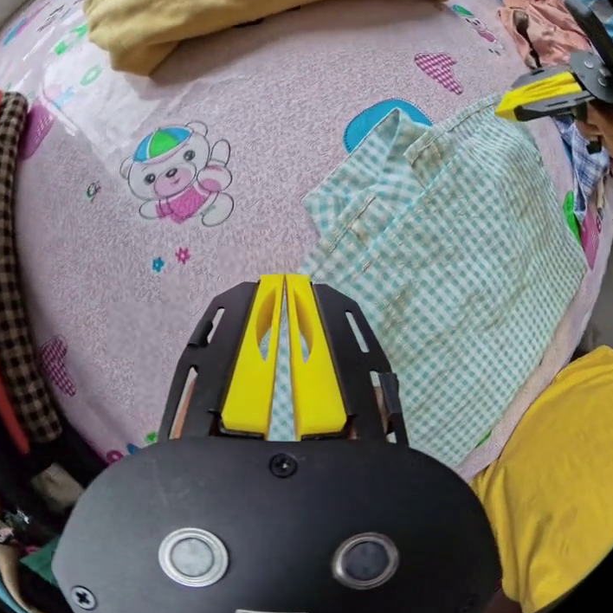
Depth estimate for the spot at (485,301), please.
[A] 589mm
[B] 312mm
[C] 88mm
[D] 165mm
B
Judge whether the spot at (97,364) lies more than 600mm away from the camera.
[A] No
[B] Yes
A
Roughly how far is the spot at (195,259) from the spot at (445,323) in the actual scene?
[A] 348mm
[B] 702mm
A
